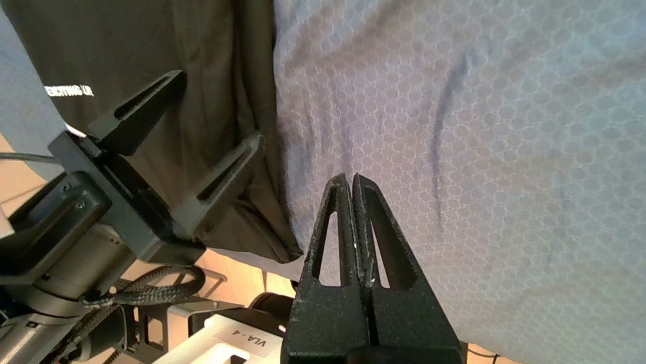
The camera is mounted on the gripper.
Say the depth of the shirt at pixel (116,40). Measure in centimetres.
25.1 centimetres
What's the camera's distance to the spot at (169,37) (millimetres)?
228 millimetres
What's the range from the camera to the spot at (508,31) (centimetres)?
15.6 centimetres
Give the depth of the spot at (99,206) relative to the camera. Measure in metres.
0.185 metres
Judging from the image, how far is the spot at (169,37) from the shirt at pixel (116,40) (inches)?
2.3 inches
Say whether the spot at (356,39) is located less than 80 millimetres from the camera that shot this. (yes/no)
no
